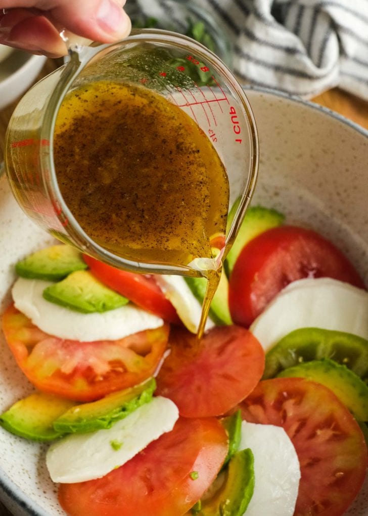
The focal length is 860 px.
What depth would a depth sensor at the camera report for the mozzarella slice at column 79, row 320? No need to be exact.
414 mm.
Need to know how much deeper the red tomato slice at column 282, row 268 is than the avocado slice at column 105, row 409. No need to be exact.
60 mm.
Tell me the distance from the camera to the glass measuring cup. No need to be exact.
389 mm.
